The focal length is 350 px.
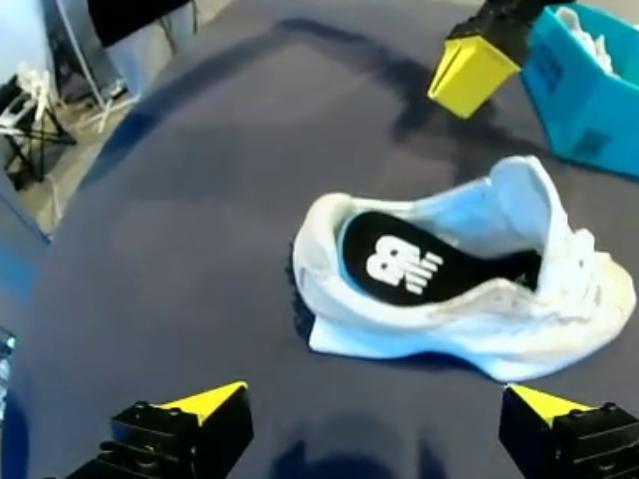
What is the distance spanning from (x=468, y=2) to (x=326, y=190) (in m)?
1.553

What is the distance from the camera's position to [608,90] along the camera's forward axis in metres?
0.260

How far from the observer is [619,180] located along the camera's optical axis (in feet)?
1.122

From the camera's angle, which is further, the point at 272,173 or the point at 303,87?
the point at 303,87

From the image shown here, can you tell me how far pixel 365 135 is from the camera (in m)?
0.401

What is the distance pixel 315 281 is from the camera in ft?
0.693

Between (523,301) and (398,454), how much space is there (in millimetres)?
146

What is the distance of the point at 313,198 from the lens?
0.353 meters

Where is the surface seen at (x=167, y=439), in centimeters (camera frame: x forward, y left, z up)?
(6.8, 3.9, -4.6)

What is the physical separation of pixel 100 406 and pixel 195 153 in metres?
0.304

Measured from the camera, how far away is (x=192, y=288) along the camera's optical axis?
1.018ft

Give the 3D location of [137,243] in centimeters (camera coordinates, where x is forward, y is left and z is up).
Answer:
(34.6, 20.0, -0.2)

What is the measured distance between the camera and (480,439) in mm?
214

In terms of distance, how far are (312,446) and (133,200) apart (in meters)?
0.333

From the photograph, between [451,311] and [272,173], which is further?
[272,173]

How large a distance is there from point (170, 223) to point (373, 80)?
33.5 centimetres

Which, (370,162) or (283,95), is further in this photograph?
(283,95)

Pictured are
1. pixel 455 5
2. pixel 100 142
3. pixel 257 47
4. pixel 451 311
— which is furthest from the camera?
pixel 100 142

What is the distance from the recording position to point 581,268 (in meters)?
0.192

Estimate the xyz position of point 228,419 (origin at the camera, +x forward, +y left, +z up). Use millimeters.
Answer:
(97, 30, -55)

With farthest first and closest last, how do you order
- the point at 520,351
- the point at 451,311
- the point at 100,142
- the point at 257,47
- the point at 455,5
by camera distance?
1. the point at 100,142
2. the point at 455,5
3. the point at 257,47
4. the point at 520,351
5. the point at 451,311

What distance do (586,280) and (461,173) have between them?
19.6 centimetres

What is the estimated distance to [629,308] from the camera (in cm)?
19.9
